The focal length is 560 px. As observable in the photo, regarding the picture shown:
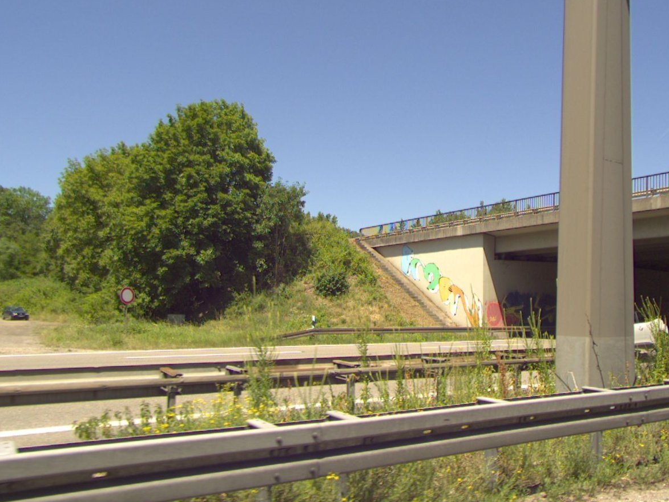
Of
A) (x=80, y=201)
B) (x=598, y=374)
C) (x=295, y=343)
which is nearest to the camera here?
(x=598, y=374)

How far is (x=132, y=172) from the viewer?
38.1 m

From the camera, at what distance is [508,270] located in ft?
118

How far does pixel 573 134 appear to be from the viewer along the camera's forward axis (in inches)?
261

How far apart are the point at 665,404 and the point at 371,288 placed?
3123cm

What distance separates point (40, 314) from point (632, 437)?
1066cm

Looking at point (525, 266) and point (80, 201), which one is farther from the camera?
point (80, 201)

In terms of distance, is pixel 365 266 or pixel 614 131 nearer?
pixel 614 131

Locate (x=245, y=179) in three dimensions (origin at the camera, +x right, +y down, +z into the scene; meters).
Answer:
(-5.91, -4.57, 37.78)

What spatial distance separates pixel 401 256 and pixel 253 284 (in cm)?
1078

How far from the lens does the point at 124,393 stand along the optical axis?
5.28m

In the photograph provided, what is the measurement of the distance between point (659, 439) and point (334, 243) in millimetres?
34362

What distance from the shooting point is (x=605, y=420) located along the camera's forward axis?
450cm

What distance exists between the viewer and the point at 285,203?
1479 inches

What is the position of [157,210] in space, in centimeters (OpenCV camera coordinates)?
(-1120, -244, 3566)

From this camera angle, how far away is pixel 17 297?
10394mm

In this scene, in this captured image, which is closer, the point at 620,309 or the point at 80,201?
the point at 620,309

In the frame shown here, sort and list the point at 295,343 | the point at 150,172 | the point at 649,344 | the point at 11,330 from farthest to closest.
the point at 150,172, the point at 295,343, the point at 11,330, the point at 649,344

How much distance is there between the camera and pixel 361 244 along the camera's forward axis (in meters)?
42.6

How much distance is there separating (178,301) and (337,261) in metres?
13.2

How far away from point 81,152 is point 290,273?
21.0m

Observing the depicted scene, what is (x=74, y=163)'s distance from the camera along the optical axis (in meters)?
46.9

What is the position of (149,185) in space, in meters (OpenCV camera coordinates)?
(-12.86, -4.33, 39.29)
